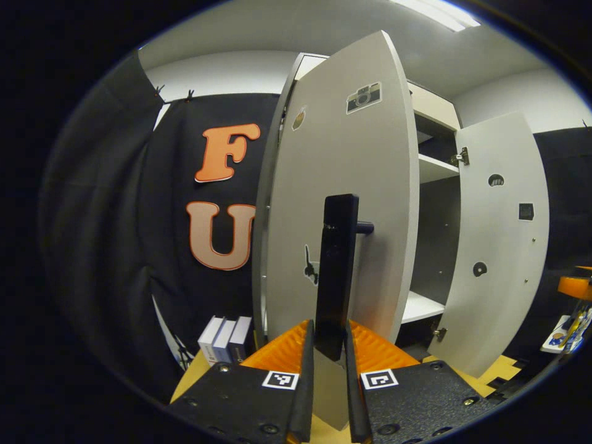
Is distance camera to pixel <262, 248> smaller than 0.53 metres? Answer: yes
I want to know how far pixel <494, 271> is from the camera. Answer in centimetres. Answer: Around 17.3 centimetres.
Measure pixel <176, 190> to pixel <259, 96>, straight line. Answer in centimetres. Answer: Roughly 44.8 centimetres.
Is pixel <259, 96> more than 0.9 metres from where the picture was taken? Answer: no
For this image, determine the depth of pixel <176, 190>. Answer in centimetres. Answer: Its depth is about 51.7 centimetres.
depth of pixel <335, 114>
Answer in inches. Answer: The depth is 6.1 inches.
